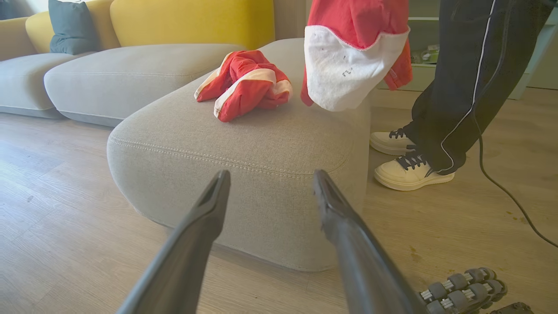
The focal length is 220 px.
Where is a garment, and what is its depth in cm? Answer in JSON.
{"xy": [249, 85], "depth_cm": 35.6}
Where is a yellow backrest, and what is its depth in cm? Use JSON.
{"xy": [151, 22], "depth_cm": 131.5}
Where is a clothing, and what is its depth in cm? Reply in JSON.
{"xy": [442, 131], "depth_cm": 61.8}
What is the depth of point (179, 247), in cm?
6.5
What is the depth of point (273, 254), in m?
0.42
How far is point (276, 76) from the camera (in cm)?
40.8
